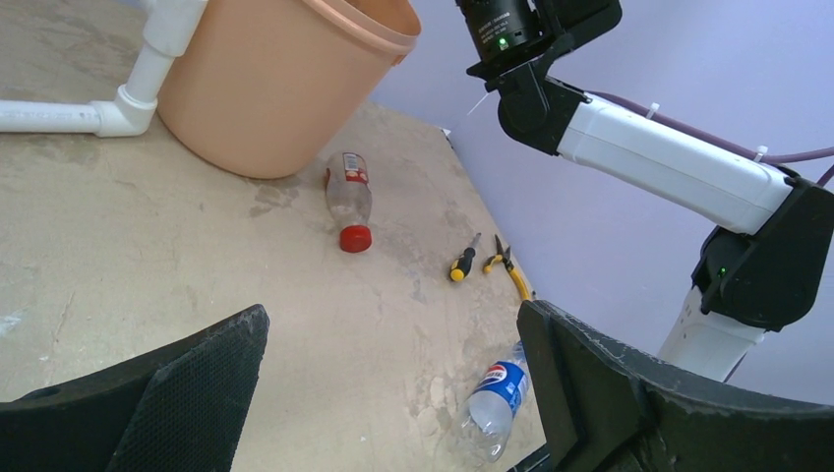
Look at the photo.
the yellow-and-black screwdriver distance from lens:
666 mm
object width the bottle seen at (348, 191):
59 mm
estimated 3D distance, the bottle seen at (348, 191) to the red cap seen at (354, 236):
69 mm
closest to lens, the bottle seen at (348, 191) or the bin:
The bin
